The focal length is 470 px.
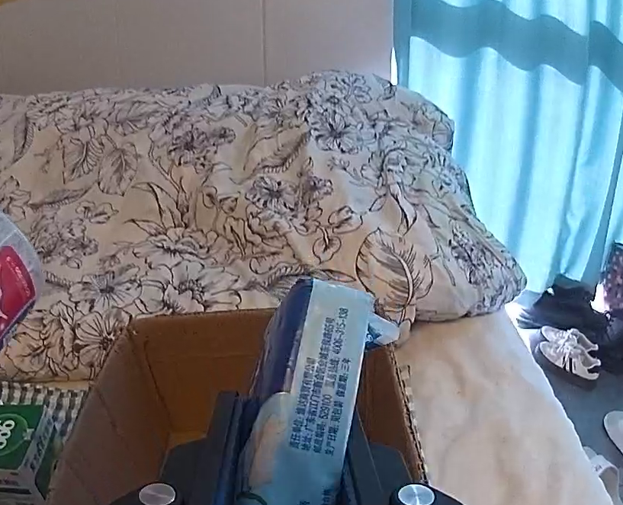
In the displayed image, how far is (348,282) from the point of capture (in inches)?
20.25

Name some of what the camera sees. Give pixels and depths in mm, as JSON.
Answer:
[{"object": "box", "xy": [171, 373], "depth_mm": 409}, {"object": "blue tissue pack", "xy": [299, 426], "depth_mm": 90}]

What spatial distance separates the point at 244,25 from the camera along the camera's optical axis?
110.4 centimetres

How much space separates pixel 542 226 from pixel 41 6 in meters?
1.693

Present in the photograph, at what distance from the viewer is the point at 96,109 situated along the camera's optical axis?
2.591 feet

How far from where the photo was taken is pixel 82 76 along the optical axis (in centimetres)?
112.7

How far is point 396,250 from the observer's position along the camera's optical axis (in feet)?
1.750

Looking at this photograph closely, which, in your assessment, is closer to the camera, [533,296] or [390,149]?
[390,149]

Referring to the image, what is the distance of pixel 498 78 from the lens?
1.251 meters

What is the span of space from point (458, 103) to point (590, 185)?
56.2cm

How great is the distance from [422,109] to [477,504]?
2.271 ft

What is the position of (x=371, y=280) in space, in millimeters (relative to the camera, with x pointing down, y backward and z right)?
(30, -509, 65)

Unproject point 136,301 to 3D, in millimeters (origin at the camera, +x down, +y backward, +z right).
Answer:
(57, -539, -211)

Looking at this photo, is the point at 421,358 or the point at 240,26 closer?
the point at 421,358

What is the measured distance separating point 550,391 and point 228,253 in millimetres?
439

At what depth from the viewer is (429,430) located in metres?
0.449

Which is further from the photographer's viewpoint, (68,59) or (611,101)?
(611,101)

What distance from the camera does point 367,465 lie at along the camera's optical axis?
0.088 meters
